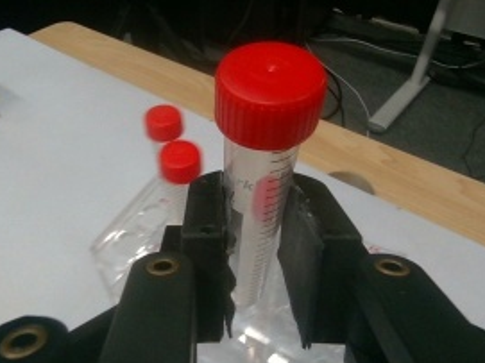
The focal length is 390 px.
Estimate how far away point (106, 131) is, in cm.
40.5
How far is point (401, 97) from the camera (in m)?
1.466
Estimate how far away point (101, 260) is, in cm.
21.1
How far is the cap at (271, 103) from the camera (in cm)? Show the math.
True span ~ 1.8 cm
Endpoints: (271, 42), (271, 149)
Span in pixels = 149 - 42 = 107 px
Depth = focal length * true span / span in pixels = 390 * 1.8 / 107 = 6.6 cm
